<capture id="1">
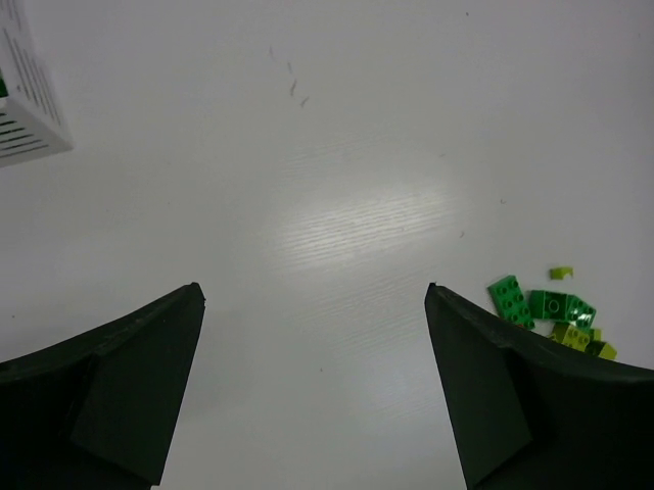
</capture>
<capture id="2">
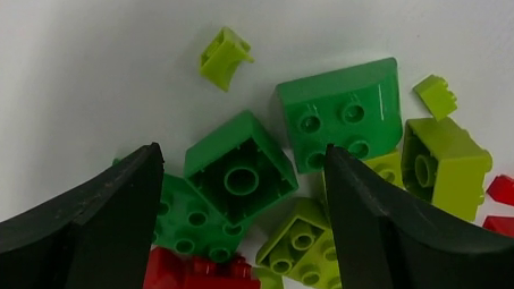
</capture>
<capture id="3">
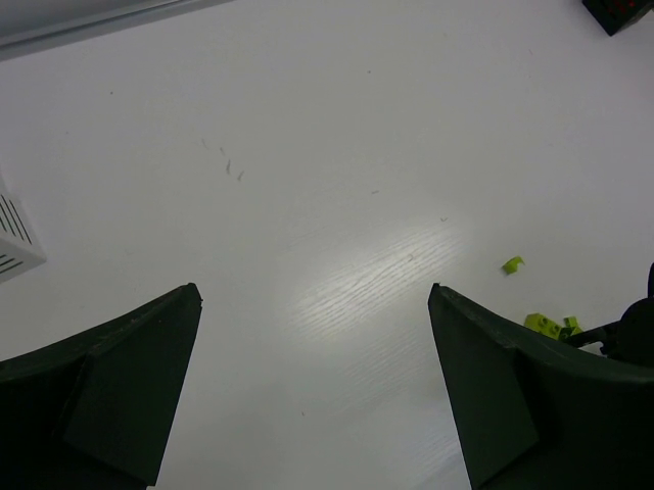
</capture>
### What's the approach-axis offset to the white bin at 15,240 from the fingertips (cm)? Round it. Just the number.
15

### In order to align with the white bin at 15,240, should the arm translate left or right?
left

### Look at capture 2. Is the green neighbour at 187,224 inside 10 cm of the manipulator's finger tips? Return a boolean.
true

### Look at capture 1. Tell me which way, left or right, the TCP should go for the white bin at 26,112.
left

